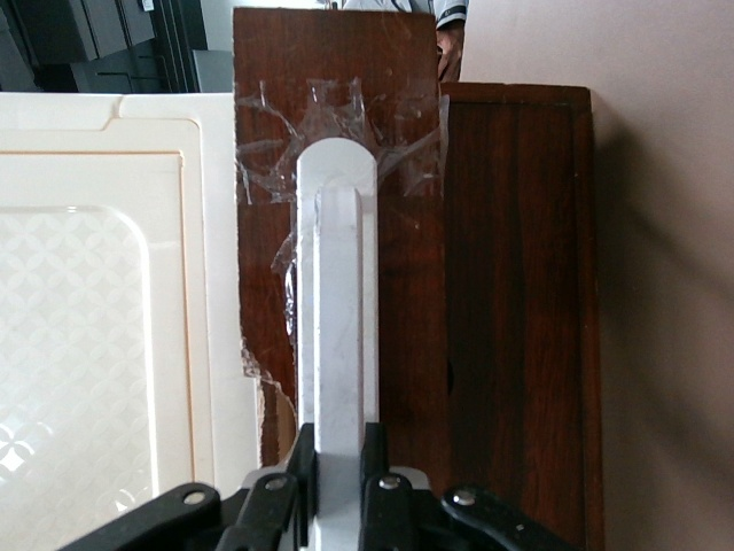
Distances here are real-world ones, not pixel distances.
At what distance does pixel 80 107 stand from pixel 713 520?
0.385 m

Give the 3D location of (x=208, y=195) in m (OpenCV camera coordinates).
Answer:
(-0.094, -0.050, 0.258)

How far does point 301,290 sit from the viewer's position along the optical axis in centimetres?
14.8

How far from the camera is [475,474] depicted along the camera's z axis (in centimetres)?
26.8

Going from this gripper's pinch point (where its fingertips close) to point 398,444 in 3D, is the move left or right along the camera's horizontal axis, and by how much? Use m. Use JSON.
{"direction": "right", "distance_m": 0.023}

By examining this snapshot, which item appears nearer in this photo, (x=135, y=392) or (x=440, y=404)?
(x=440, y=404)

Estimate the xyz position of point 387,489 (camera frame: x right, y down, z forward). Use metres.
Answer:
(0.004, 0.052, 0.112)

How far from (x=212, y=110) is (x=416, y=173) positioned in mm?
154

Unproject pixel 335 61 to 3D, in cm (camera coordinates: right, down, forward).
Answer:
(-1.3, -8.0, 16.1)

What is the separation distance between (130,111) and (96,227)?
7.0 centimetres

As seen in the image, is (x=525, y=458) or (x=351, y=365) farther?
(x=525, y=458)

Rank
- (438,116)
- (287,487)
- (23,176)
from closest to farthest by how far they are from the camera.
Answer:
1. (287,487)
2. (438,116)
3. (23,176)

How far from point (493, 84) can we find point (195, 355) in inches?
9.48

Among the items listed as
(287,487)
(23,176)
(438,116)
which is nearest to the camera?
(287,487)

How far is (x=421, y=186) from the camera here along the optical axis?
16.6 cm

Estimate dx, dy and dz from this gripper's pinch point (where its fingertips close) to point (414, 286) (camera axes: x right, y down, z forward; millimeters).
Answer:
(29, -51, 5)

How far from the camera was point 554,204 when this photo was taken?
10.66 inches

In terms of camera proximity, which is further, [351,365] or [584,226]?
[584,226]

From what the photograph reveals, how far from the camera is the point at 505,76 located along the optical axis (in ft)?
1.296

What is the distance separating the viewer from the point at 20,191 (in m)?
0.250

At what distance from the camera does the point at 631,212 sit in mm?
245

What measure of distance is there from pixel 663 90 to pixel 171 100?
26.2 cm

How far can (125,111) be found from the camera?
25.4 cm

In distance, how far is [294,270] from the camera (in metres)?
0.164

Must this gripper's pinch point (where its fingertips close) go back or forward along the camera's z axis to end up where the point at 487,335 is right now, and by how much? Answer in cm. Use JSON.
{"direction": "forward", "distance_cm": 10.4}

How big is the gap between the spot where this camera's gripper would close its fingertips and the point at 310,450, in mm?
29

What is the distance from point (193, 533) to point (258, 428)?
6.61 inches
